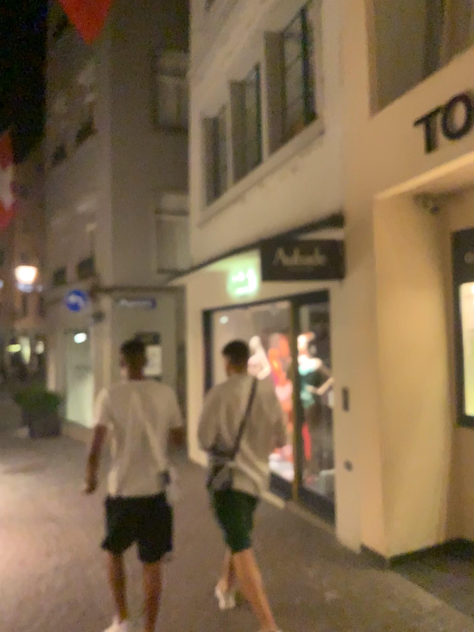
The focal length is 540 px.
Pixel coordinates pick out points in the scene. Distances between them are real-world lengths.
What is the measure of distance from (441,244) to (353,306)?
2.89 feet

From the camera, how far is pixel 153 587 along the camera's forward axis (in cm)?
317

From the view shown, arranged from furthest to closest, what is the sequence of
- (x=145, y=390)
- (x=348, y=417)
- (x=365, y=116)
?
(x=348, y=417) > (x=365, y=116) > (x=145, y=390)

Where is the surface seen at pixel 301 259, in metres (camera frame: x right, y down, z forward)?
(0.56, -0.43, 4.63)

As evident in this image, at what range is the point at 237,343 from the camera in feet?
11.3

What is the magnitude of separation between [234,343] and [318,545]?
7.45ft

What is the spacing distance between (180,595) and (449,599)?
183cm

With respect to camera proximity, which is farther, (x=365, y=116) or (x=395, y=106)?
(x=365, y=116)

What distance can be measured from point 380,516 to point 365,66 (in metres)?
3.54

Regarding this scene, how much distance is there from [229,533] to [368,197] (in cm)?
273

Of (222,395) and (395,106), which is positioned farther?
(395,106)

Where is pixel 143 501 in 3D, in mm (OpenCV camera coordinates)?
(-540, 1118, 3141)

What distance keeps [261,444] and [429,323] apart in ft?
6.34

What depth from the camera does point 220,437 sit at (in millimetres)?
3256

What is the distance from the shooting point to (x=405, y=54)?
4.41 metres

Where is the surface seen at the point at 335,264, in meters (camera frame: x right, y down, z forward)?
(0.86, -0.39, 4.65)

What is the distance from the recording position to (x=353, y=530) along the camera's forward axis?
182 inches

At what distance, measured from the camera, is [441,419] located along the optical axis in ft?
14.3

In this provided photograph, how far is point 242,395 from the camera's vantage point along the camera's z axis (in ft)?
10.8

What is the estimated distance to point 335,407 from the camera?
4.85 m

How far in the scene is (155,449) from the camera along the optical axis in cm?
315

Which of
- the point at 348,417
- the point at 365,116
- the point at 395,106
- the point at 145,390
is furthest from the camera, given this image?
the point at 348,417
